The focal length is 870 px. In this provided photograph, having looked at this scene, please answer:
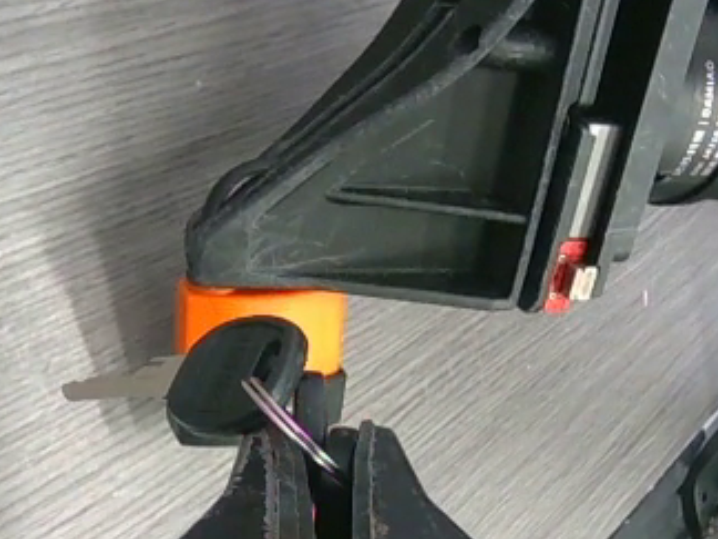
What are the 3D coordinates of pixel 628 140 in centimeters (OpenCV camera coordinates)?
(6.1, -2.9, 20.0)

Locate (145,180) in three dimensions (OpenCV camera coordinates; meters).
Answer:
(-0.057, -0.024, 0.235)

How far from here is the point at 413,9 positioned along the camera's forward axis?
0.213 m

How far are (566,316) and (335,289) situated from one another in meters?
0.208

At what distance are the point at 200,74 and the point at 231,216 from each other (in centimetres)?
7.0

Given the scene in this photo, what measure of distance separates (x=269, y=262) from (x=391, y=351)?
0.365 ft

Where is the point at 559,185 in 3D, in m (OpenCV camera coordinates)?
(0.046, -0.019, 0.203)

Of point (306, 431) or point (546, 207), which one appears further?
point (546, 207)

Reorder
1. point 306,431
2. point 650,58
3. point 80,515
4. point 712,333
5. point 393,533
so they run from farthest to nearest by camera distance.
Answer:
point 712,333, point 80,515, point 650,58, point 306,431, point 393,533

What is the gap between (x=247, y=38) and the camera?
0.262 meters

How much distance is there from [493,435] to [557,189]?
168mm

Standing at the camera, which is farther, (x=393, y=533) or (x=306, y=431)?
(x=306, y=431)

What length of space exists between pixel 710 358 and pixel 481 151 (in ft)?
1.153

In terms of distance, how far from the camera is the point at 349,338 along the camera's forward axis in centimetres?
29.0

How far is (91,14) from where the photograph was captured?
8.87 inches

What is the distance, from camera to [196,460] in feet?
0.802

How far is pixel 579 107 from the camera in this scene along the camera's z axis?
199mm

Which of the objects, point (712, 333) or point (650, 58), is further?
point (712, 333)

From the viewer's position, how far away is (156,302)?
9.31 inches

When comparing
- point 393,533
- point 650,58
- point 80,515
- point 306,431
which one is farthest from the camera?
point 80,515

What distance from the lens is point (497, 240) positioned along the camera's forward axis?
0.215m

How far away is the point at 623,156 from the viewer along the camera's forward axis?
201 millimetres

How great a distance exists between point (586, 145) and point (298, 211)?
0.218ft
